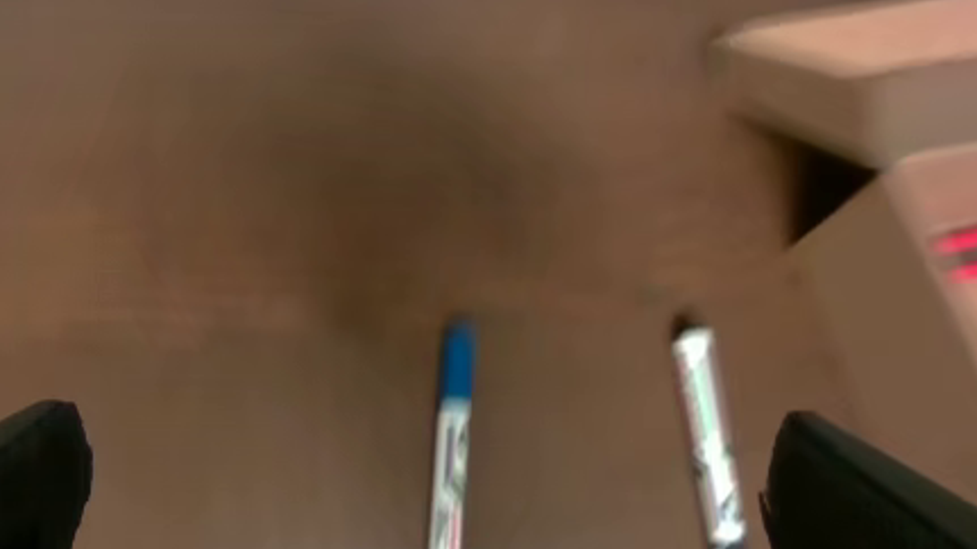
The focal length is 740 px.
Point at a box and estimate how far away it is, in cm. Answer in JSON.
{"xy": [953, 89], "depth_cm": 38.6}
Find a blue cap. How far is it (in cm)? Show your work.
Position in the image: (459, 350)
Edge pixels: (455, 399), (461, 322)
Size in the image = √((461 − 455)² + (399 − 322)²) = 77 px
Actual size ≈ 3.9 cm
Distance = focal length × actual size / size in the image = 740 × 3.9 / 77 = 37.5 cm
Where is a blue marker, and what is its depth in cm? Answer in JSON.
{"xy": [454, 407], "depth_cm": 35.4}
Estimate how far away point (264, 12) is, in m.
0.468
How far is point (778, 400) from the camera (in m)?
0.366
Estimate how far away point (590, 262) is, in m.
0.398
